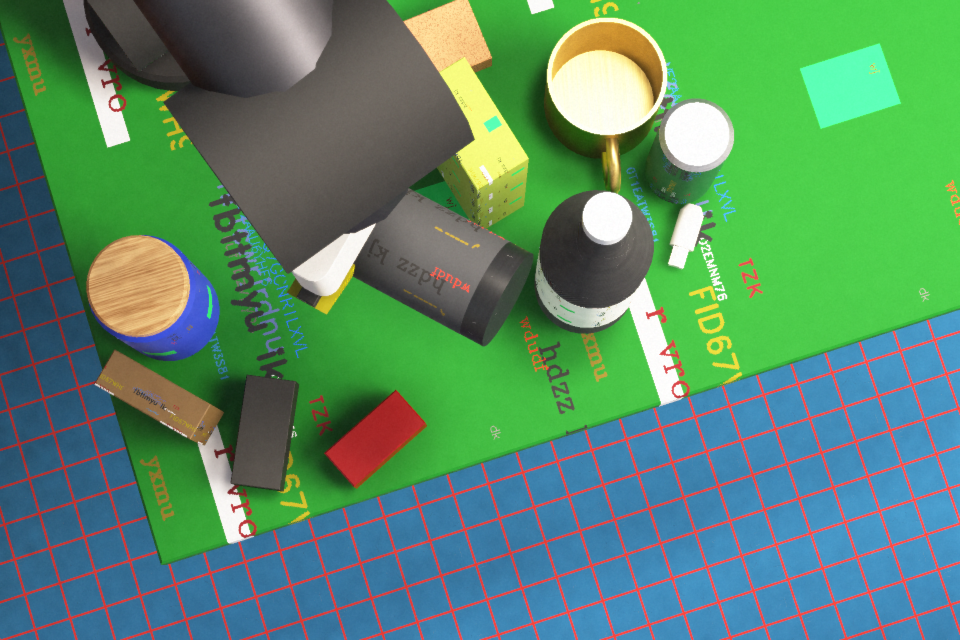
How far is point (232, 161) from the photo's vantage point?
96.1 centimetres

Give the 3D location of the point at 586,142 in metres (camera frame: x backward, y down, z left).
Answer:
(-1.513, -0.132, -0.079)

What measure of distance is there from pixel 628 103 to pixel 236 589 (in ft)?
2.956

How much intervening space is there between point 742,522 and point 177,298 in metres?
1.010

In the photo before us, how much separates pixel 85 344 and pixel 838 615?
88.4 centimetres

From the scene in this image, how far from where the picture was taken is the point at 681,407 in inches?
88.93

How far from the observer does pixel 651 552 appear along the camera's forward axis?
2.240 metres

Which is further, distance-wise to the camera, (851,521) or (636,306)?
(851,521)

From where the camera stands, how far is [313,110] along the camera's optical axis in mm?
964

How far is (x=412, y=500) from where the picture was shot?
224.7cm

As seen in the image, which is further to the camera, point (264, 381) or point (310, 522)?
point (310, 522)

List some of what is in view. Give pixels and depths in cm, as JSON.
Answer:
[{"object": "mug", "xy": [604, 91], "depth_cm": 156.4}, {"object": "block", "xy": [265, 433], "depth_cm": 150.7}]

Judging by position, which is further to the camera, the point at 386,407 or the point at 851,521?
the point at 851,521

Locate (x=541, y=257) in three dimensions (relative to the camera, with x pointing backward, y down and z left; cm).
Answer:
(-137.4, -4.2, -4.1)

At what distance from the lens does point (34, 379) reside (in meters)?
2.265

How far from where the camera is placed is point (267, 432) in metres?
1.507

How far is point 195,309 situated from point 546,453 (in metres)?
0.880

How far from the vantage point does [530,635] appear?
222.9 cm
